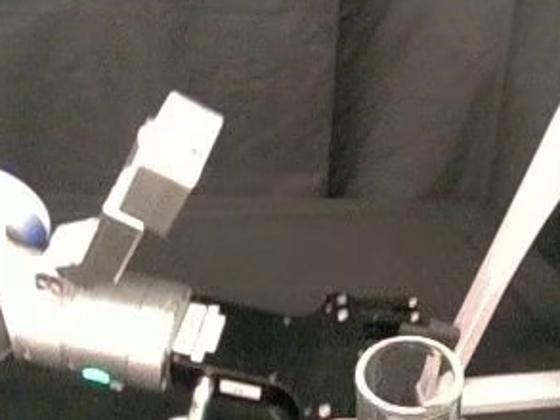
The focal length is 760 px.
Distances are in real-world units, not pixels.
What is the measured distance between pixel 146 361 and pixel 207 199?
1.510 ft

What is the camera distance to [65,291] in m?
0.377

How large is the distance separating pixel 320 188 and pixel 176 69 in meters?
0.208

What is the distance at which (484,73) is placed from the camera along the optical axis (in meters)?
0.806

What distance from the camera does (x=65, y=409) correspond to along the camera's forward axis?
517 mm

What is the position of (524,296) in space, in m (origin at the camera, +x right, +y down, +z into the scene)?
(0.228, 0.081, 0.688)

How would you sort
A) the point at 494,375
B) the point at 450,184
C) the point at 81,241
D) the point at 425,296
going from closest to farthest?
the point at 81,241
the point at 494,375
the point at 425,296
the point at 450,184

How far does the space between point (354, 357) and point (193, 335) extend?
0.084 metres

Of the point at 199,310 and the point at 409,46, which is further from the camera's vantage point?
the point at 409,46

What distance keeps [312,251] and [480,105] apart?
259 millimetres

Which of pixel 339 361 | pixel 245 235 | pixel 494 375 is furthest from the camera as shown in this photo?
pixel 245 235

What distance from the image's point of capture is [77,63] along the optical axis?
2.533 feet

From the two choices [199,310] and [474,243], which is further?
[474,243]

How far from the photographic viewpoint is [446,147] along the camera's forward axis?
85.1cm

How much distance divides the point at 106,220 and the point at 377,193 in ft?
1.924

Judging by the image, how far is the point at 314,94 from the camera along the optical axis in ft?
2.630

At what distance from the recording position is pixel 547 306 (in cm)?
67.7

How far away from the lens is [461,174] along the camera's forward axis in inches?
34.21

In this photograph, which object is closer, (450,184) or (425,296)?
(425,296)

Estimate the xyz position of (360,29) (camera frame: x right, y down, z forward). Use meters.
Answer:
(0.084, -0.189, 0.779)

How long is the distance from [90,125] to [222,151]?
14.0 centimetres

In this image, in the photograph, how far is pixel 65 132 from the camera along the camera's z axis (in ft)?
2.652

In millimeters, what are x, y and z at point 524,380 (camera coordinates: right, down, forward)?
(186, 130, 560)
